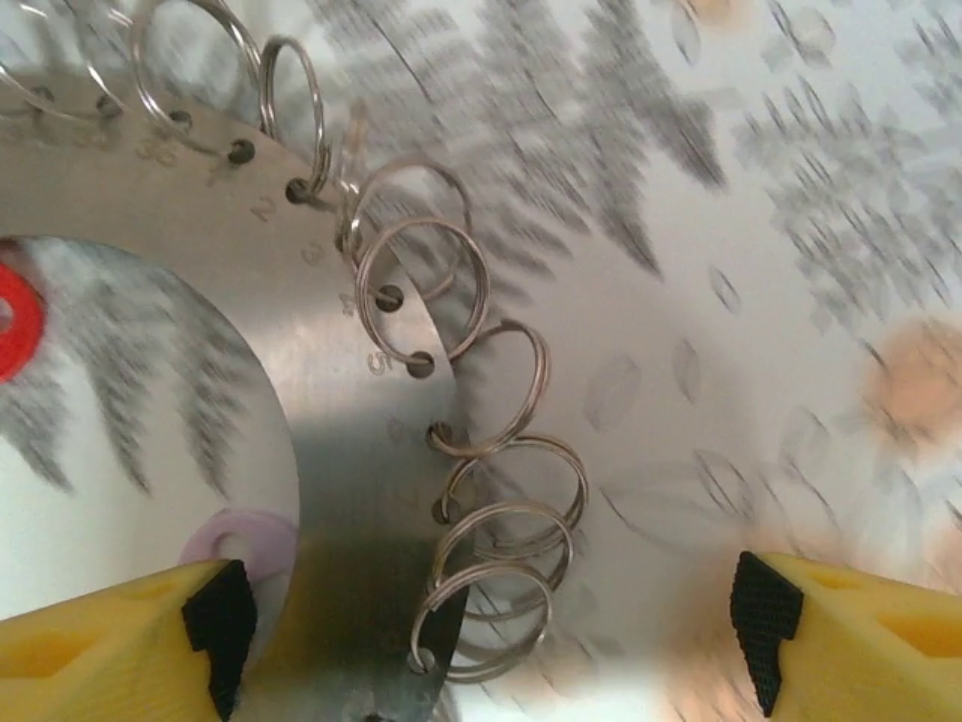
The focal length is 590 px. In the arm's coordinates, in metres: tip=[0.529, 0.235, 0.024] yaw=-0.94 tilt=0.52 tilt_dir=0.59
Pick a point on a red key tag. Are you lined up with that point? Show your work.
Red key tag: pixel (12, 322)
Where the gripper would land: (492, 581)
Offset right in the image ≈ -0.076 m
Offset up in the image ≈ 0.043 m
Image right, in the arm's axes = (cos(yaw), sin(yaw)) = (cos(-0.94), sin(-0.94)) = (0.590, -0.808)
Image up, in the arm's axes = (-sin(yaw), cos(yaw)) = (0.808, 0.590)
Move = offset right × image right + offset up × image up = -0.076 × (0.590, -0.808) + 0.043 × (0.808, 0.590) = (-0.010, 0.087) m
New position = tip + move = (0.529, 0.235) + (-0.010, 0.087) = (0.519, 0.322) m
Distance to move = √((-0.010)² + 0.087²) = 0.088 m
Lined up (within 0.02 m)? 0.088 ≥ 0.02, so no
